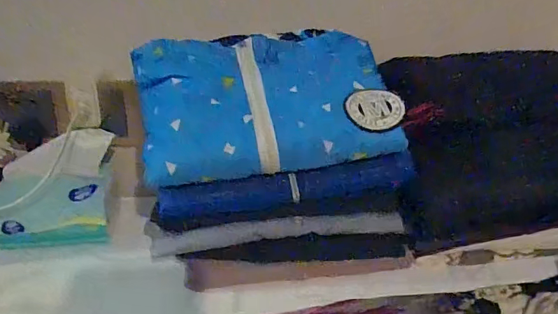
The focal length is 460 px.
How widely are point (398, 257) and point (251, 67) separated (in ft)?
0.87

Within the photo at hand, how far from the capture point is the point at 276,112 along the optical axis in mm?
428

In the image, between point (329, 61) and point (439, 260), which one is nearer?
point (329, 61)

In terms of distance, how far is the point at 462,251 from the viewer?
0.53 m

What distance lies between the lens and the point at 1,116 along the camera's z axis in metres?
0.55

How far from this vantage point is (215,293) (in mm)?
481

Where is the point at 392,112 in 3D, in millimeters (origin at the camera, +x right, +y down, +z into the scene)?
(104, -41, 421)

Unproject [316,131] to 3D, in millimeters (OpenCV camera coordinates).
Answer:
(34, -23, 416)

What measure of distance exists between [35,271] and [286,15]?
0.54 meters

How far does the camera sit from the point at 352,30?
828mm

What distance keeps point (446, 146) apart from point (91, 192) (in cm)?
41.9

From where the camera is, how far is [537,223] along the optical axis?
52.5cm

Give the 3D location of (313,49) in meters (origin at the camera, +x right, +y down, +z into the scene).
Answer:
(0.038, -0.119, 0.508)

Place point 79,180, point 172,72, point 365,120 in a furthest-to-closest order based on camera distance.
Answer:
1. point 79,180
2. point 172,72
3. point 365,120

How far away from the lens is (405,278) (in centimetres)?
51.9

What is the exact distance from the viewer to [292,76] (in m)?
0.46

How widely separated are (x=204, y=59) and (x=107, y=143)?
0.553 feet

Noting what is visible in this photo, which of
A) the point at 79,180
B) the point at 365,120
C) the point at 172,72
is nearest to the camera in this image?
the point at 365,120

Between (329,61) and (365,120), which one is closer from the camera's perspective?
(365,120)

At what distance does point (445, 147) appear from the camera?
536 mm

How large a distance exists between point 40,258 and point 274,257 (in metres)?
0.26

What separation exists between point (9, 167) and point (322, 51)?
0.39 meters

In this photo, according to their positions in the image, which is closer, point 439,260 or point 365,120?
point 365,120
